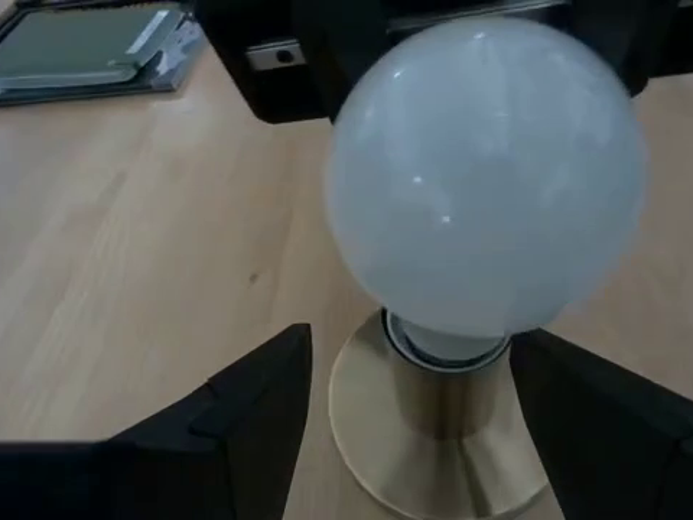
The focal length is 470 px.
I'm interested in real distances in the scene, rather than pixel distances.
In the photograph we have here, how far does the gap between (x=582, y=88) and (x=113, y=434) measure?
0.744 feet

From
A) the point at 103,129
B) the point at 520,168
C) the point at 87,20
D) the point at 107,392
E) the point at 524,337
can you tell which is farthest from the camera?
the point at 87,20

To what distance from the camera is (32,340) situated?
0.26 m

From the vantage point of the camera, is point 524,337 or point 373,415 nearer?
point 524,337

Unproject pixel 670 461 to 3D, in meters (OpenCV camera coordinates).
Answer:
(0.040, 0.025, 0.055)

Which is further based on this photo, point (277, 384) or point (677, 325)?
point (677, 325)

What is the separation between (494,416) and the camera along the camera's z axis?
0.622 ft

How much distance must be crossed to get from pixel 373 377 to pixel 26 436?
0.533 ft

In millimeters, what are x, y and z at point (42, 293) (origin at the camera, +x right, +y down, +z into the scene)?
(-175, 20, 276)

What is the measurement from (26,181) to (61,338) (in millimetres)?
159

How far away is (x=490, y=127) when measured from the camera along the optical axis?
0.07 meters

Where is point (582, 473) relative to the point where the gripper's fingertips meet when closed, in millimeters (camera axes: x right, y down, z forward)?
(24, 15, -34)

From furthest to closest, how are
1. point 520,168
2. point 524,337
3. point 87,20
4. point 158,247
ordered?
1. point 87,20
2. point 158,247
3. point 524,337
4. point 520,168

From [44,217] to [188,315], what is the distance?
0.15m

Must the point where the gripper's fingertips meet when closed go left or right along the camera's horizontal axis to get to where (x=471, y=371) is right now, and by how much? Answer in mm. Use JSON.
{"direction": "right", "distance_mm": 24}

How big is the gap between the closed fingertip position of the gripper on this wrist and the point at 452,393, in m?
0.06

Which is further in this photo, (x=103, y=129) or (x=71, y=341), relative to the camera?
(x=103, y=129)

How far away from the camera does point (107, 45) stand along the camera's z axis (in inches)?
17.03

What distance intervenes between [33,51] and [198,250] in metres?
0.33

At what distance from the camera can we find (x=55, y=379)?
0.24 m

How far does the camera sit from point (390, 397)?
0.20 m

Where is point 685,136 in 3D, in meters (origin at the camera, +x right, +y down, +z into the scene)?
(0.206, -0.075, 0.273)

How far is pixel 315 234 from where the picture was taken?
0.887 feet

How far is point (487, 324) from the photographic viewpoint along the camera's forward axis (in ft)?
0.28

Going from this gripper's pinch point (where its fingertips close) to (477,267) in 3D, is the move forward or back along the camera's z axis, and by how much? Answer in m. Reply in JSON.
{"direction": "back", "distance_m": 0.029}

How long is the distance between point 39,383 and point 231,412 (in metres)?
0.22

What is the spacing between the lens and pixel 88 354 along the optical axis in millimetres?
243
